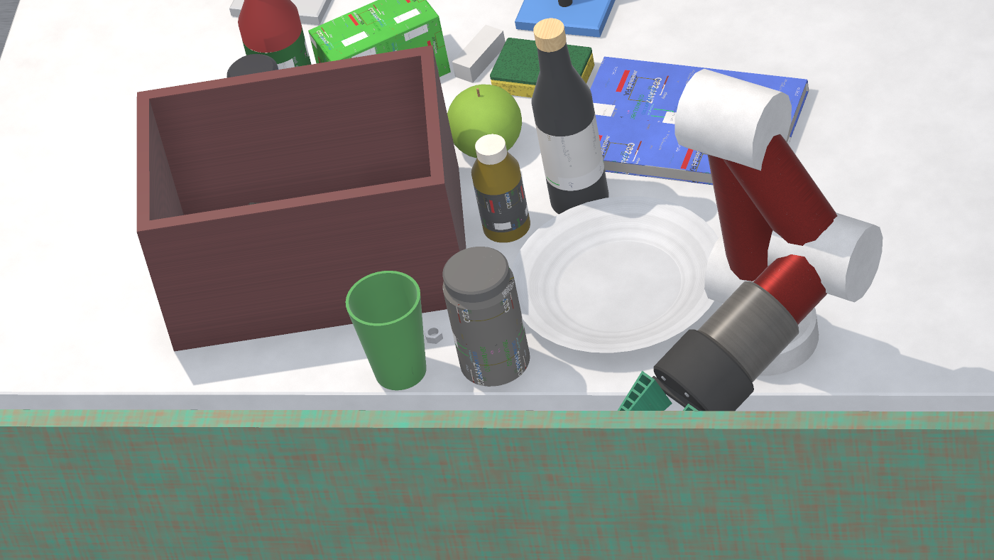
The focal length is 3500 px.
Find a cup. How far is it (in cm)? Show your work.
Position in the image: (390, 327)
Edge pixels: (380, 272), (390, 389)
Apparent size = sqrt((390 - 380)**2 + (389 - 272)**2) = 117 px
Actual size ~ 11.6 cm
Depth = focal length * actual size / apparent size = 3500 * 11.6 / 117 = 347.0 cm
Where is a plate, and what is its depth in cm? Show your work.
Position in the image: (615, 274)
Edge pixels: (518, 296), (710, 254)
Apparent size = sqrt((710 - 518)**2 + (296 - 254)**2) = 197 px
Actual size ~ 19.4 cm
Depth = focal length * actual size / apparent size = 3500 * 19.4 / 197 = 344.7 cm
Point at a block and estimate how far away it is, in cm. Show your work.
Position in the image: (478, 53)
Edge pixels: (458, 77), (500, 29)
Apparent size = sqrt((500 - 458)**2 + (77 - 29)**2) = 64 px
Actual size ~ 7.0 cm
Depth = focal length * actual size / apparent size = 3500 * 7.0 / 64 = 382.8 cm
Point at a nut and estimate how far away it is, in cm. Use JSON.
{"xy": [433, 331], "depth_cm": 344.4}
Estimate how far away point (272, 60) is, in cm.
356.3
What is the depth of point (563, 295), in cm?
345.0
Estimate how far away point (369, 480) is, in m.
3.069
